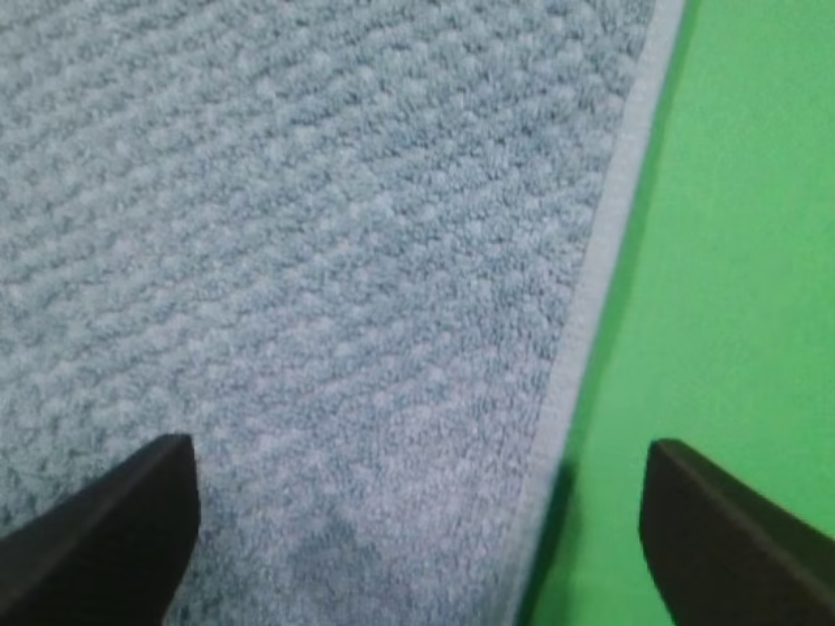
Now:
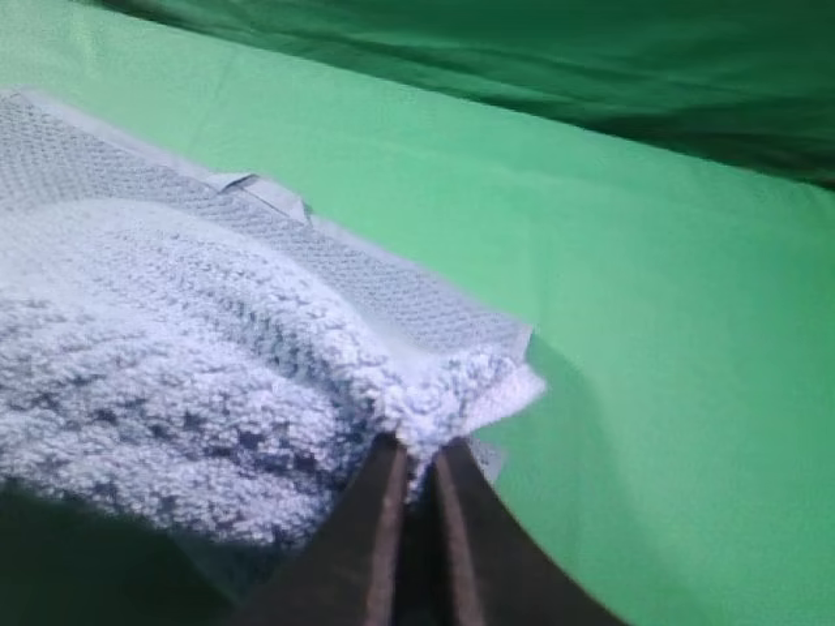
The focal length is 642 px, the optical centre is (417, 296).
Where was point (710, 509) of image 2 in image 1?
out of view
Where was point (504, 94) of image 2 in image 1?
out of view
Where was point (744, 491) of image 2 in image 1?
out of view
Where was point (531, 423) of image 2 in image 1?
out of view
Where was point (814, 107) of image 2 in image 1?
out of view
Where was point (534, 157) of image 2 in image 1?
out of view
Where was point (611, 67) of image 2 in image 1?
out of view
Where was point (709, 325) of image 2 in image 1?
out of view
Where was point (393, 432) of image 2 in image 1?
moved
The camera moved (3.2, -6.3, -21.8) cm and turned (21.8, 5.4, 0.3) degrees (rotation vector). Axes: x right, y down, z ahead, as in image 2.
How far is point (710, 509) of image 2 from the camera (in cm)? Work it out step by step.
Match in image 1: out of view, so can't triangulate
Depth by eye: about 37.4 cm
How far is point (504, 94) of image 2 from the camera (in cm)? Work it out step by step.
Match in image 1: out of view, so can't triangulate
Depth by eye: about 49.8 cm
